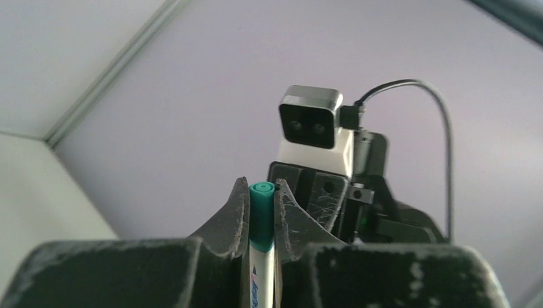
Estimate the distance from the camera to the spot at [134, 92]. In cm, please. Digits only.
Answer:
79.8
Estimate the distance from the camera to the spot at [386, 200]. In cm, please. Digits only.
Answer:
18.5
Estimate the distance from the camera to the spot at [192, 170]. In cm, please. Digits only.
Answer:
73.5
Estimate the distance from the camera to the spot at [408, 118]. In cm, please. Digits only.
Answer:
68.7
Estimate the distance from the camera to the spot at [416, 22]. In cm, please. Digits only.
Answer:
71.3
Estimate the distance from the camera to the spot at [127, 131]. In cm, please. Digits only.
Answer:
78.4
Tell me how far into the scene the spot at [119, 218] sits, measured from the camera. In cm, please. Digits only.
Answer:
75.0
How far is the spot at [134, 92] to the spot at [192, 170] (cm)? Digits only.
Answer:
28.4
